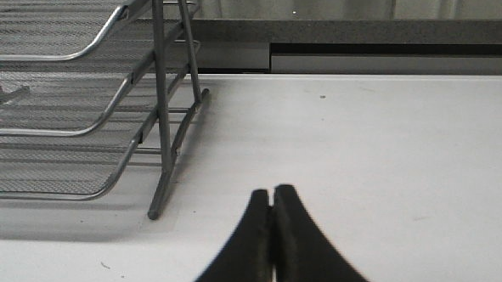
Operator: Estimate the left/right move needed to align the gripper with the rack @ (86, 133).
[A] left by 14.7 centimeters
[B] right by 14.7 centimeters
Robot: A
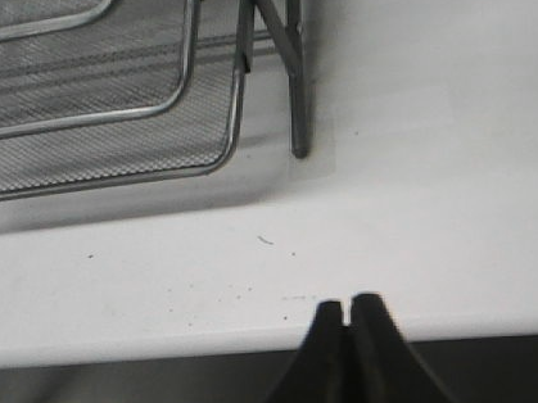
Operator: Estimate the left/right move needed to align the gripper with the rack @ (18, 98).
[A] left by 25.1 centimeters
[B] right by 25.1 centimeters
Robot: A
